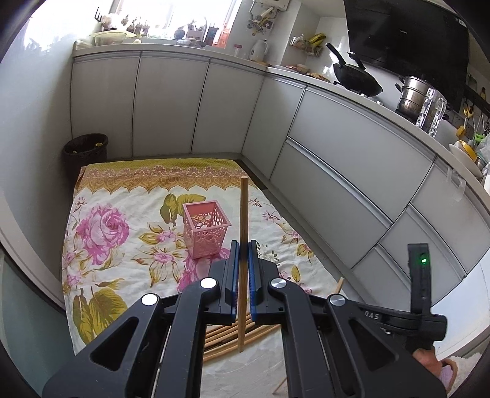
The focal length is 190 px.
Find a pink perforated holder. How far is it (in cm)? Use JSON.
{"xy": [199, 239], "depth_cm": 35.2}
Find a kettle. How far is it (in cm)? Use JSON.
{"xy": [259, 50], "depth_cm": 126.7}
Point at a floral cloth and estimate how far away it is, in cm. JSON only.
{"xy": [125, 249], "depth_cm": 34.2}
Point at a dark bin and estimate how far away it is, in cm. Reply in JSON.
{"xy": [89, 154], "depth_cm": 59.6}
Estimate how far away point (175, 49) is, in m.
0.707
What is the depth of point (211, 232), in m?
0.354
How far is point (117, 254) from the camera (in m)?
0.324
